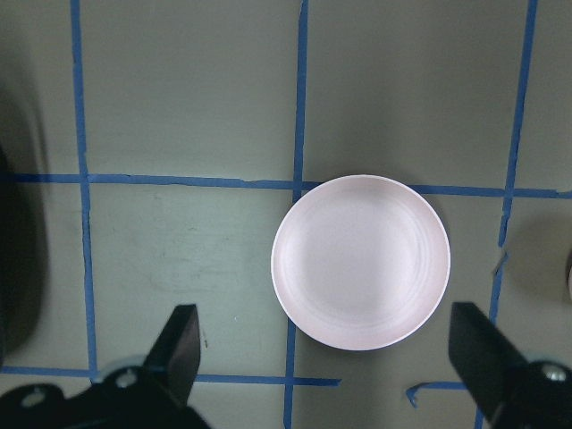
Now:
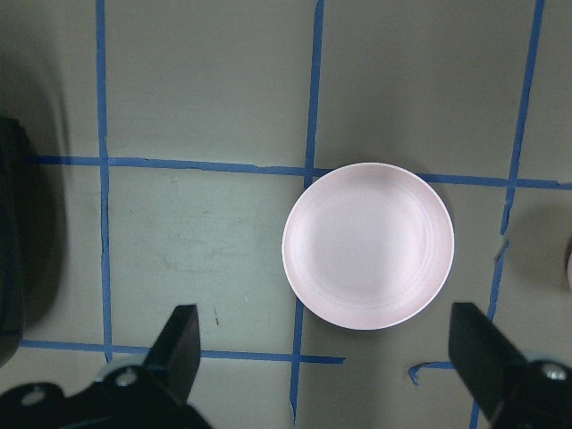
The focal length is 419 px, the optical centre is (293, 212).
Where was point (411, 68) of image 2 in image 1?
[401, 76]
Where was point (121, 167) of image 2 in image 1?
[102, 184]
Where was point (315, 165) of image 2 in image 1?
[304, 178]
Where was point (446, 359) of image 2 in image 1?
[445, 377]
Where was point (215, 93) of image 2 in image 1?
[198, 106]
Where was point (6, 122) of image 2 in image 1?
out of view
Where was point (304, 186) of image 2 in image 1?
[292, 200]
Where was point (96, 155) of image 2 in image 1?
[76, 172]
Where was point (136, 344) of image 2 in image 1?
hidden
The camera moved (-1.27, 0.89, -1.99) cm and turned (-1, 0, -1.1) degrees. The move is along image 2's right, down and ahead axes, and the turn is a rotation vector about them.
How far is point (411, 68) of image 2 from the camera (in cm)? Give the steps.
Same point in image 1: (401, 76)
Lens distortion: small
With the camera's turn undone = (401, 76) rotated by (1, 0, 1.1) degrees = (404, 70)
Disparity in x = 404 − 411 = -7 px, too small to triangulate
Estimated depth ≈ 47.1 cm
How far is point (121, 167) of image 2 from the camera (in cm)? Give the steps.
Same point in image 1: (102, 184)
Lens distortion: small
With the camera's turn undone = (102, 184) rotated by (1, 0, 1.1) degrees = (102, 173)
Disparity in x = 102 − 121 = -19 px
Pixels from centre = 102 − 293 = -191 px
Depth = (focal length × move right − pixels from centre × move ahead) / disparity = (419 × (-1.27) − (-191) × (-1.99)) / (-19) = (-532.13 − 380.09) / (-19) = -912.22 / (-19) = 48.0 cm
